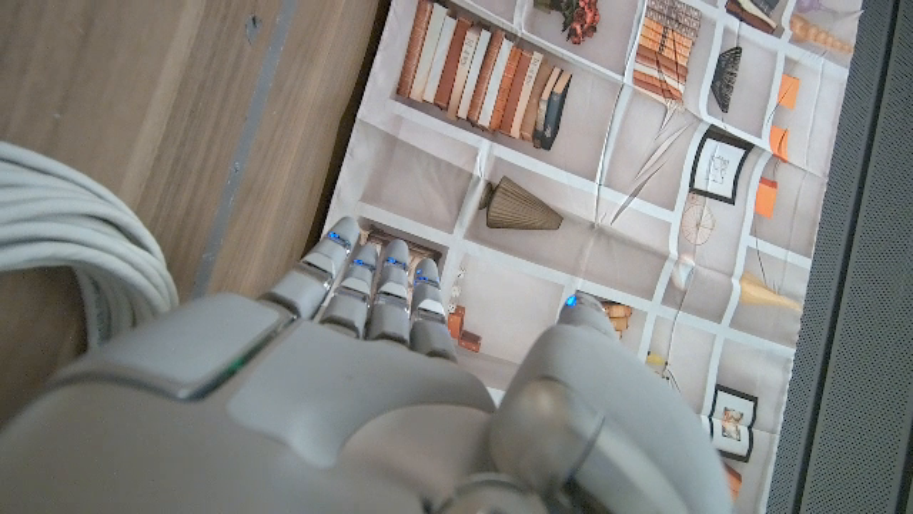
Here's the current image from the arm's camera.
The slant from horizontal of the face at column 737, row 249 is 90 degrees.
